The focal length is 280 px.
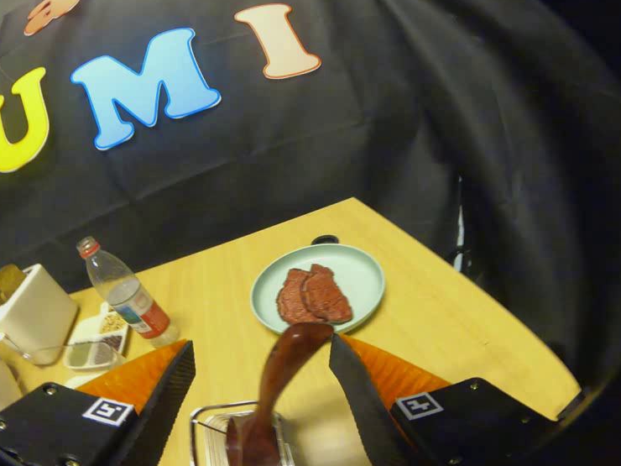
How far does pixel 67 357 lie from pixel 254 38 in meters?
0.953

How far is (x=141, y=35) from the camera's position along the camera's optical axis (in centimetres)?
41.7

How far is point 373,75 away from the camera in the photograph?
63.7cm

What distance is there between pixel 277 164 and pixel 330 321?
1.565 ft

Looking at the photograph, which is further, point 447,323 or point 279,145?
point 279,145

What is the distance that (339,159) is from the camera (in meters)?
0.712

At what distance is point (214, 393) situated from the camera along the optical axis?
0.877 ft

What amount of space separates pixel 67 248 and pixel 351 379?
0.840m

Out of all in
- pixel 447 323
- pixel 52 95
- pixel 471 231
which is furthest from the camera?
pixel 471 231

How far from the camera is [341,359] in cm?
12.9

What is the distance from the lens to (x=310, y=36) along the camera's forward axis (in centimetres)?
55.9

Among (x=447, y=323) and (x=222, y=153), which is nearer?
(x=447, y=323)

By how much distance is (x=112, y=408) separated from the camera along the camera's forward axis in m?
0.052

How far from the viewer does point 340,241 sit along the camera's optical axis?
1.710ft

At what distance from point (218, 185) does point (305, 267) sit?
13.98 inches

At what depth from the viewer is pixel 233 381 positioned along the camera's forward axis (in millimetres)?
283

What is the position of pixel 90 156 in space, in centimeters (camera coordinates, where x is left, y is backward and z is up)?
(55.0, -49.8, 22.6)

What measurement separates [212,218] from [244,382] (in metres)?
0.503

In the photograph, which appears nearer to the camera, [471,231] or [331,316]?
[331,316]

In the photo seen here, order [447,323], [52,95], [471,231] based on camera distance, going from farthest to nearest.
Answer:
[471,231] → [52,95] → [447,323]

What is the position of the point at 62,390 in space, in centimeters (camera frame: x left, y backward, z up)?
(8.3, -4.8, -6.6)

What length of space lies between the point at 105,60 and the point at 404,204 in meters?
0.970

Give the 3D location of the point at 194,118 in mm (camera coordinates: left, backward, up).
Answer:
(270, -562, 318)
